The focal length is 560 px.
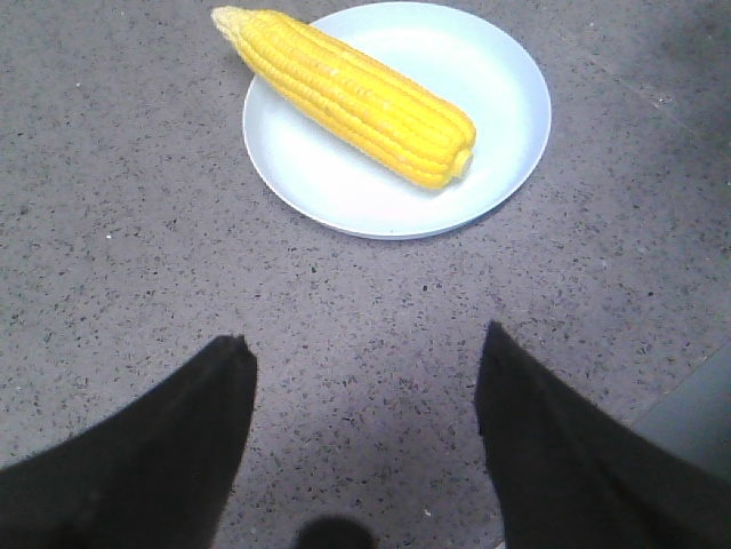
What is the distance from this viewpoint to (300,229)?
0.322 meters

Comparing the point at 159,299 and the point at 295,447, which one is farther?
the point at 159,299

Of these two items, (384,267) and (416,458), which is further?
(384,267)

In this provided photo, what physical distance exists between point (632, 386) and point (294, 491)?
166 mm

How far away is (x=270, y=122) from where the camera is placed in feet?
1.160

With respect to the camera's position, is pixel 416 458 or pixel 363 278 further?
pixel 363 278

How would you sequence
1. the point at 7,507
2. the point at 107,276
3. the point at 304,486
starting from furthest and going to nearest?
1. the point at 107,276
2. the point at 304,486
3. the point at 7,507

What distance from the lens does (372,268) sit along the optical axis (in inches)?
12.10

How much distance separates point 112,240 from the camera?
12.84 inches

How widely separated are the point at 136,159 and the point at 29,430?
0.547 feet

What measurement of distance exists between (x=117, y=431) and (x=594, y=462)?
0.213ft

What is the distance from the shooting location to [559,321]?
286mm

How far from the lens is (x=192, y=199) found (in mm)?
338

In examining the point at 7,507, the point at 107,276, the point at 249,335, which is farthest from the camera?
the point at 107,276

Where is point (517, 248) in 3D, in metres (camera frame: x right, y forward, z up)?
(0.083, 0.308, 0.000)

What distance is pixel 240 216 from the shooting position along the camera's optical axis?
329mm

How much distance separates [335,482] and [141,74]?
0.992 feet

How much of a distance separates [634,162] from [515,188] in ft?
0.274

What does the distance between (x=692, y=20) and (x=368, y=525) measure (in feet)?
1.258

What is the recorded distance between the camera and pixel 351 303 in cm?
29.7

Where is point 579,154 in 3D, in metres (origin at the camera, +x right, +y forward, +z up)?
(0.128, 0.337, 0.056)

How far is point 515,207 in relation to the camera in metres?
0.321

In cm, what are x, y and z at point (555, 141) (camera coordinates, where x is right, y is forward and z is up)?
(11.5, 34.3, 6.6)
